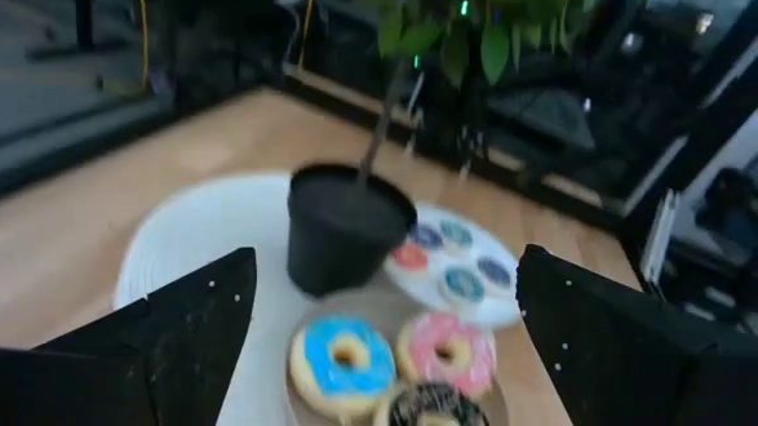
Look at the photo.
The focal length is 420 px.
What distance is the light blue donut at x=340, y=380 from the robot's fingertips?
(A) 22.0 centimeters
(B) 10.8 centimeters
(C) 44.5 centimeters
=> A
Which vertical adjustment, up or down in the camera picture, aims the jaws straight at the chocolate-iced donut at x=429, y=404?
(A) down
(B) up
=> A
Is the gripper more to the left than the chocolate-iced donut at x=429, y=404 is?
(A) Yes
(B) No
=> A
The chocolate-iced donut at x=429, y=404 — how far ahead of the fingertips along the approach axis?
(A) 3.5 centimeters
(B) 12.6 centimeters
(C) 5.3 centimeters
(D) 8.2 centimeters
=> B
